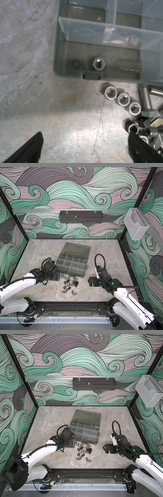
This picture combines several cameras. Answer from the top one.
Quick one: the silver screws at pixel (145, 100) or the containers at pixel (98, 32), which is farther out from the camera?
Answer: The silver screws
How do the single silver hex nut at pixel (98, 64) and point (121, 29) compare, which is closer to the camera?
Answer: Point (121, 29)
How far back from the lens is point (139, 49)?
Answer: Approximately 17.2 cm
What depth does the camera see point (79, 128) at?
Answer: Approximately 16.8 cm
